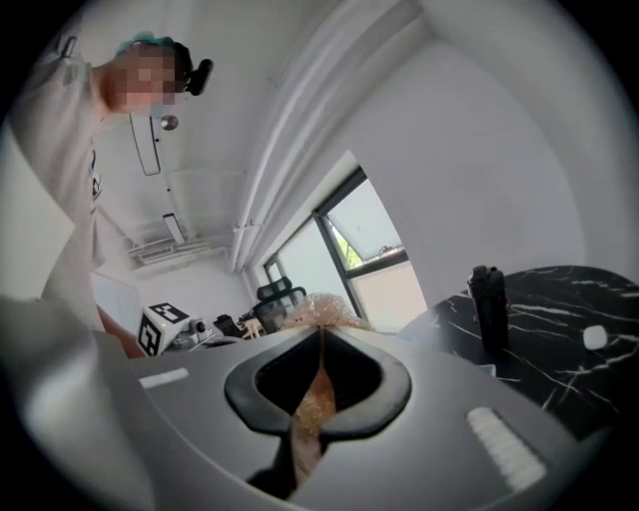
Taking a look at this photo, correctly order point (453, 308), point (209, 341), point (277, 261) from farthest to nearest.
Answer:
point (277, 261) > point (453, 308) > point (209, 341)

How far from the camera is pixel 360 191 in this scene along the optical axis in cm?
147.7

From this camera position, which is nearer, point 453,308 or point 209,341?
point 209,341

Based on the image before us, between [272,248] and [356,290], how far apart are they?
5.844 ft

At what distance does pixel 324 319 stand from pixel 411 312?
1537mm

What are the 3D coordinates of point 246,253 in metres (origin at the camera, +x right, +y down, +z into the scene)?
(-1.612, 0.019, 3.094)

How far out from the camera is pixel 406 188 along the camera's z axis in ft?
2.686

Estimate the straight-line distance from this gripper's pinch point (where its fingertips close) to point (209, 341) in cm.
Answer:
21.4

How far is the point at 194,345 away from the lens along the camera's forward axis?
16.3 cm

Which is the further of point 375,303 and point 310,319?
point 375,303

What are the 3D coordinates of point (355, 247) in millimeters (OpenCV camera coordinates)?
(428, -62, 1780)

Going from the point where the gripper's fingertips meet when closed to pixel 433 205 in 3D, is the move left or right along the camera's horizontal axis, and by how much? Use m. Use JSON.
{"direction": "right", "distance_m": 0.656}

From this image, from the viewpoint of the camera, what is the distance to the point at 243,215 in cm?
170.8

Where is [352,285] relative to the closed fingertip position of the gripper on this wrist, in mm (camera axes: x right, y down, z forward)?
(404, 358, 1679)

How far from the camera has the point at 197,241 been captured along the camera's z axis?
3528mm

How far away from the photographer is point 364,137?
35.31 inches

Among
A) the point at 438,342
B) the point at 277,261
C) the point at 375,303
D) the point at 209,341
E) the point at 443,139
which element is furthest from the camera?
the point at 277,261

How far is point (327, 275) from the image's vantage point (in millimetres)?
2167

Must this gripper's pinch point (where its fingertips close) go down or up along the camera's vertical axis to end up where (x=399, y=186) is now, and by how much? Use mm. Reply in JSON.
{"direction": "up", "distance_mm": 472}

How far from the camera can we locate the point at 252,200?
4.880 ft

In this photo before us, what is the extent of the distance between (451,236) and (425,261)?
22.4 centimetres

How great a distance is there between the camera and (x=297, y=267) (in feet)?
9.336

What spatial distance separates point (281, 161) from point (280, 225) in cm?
105.8

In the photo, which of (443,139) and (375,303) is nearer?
(443,139)

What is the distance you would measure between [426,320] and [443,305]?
0.118 metres

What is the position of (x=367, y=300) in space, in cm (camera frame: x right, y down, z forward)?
(55.8, 57.1, 167.7)

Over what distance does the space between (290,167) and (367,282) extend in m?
1.437
